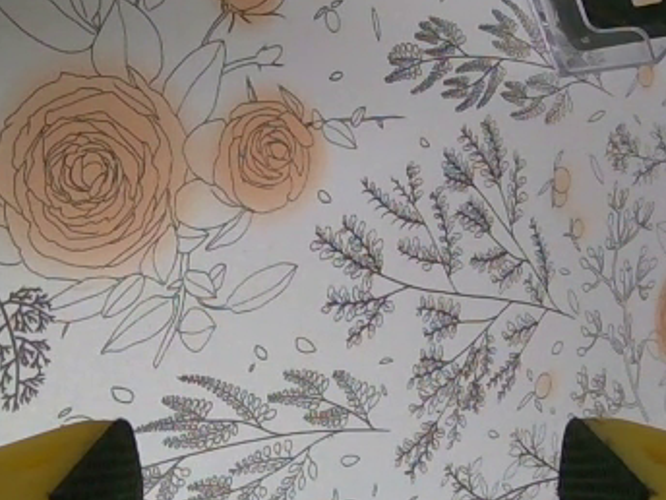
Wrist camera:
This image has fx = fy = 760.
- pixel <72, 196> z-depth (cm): 14.7
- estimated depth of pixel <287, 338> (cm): 18.6
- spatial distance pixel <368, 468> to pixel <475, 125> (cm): 10.1
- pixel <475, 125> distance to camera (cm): 22.0
